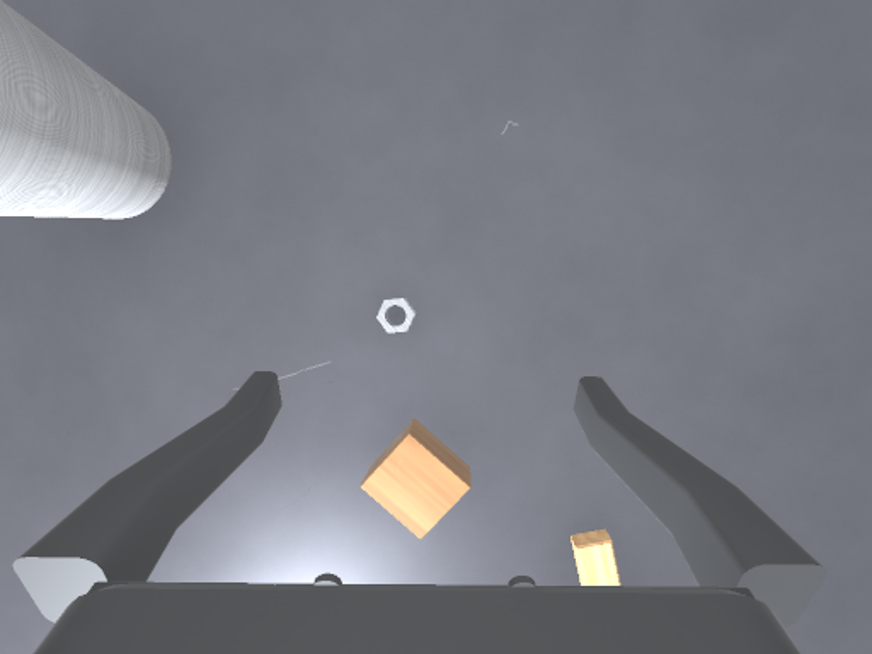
**Question:** How far do I need to slide sideways to line up with the block seen at (595, 559) (millimeters)? No need to be exact. Spell it out.
**Answer:** Eighty millimetres to the right

**Question:** How far do I need to slide sideways to line up with the nut seen at (385, 319) (millimeters)? No need to be exact. Spell it out.
**Answer:** Twenty-one millimetres to the left

**Question:** How far do I need to slide sideways to line up with the cup seen at (70, 135) (millimeters)? No need to be exact. Spell it out.
**Answer:** One hundred twenty-six millimetres to the left

**Question:** How far do I need to slide sideways to line up with the block seen at (418, 479) (millimeters)? No need to be exact. Spell it out.
**Answer:** Six millimetres to the left

**Question:** How far do I need to slide sideways to line up with the point at (24, 43) (millimeters)? No need to be exact. Spell it out.
**Answer:** One hundred twenty-six millimetres to the left

